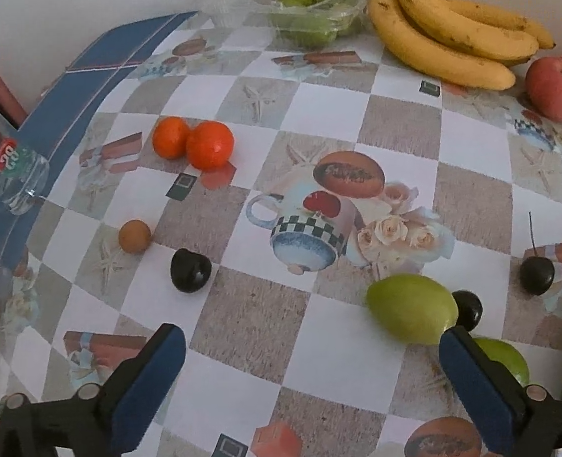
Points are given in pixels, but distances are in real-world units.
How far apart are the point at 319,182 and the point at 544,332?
201mm

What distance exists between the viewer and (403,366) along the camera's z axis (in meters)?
0.16

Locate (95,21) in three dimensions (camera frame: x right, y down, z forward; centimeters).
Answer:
(-41.7, -44.8, 46.2)

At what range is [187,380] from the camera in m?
0.18

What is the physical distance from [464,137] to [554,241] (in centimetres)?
11.5

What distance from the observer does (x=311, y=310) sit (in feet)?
0.61

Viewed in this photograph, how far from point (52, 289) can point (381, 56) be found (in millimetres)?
405

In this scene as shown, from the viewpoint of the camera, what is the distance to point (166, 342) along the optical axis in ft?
0.31

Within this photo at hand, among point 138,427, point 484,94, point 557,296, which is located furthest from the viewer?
point 484,94

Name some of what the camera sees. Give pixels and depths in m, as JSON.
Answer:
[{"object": "dark plum", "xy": [190, 270], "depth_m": 0.189}]

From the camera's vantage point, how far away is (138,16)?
0.44 metres

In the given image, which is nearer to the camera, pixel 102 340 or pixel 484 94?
pixel 102 340

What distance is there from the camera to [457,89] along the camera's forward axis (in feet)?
0.80

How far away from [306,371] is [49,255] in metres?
0.27

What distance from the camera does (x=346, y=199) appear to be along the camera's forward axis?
21.3cm

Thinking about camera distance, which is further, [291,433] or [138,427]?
[291,433]

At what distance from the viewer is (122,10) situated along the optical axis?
43.2 centimetres

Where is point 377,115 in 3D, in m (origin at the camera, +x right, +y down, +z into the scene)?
(0.080, -0.096, 0.239)
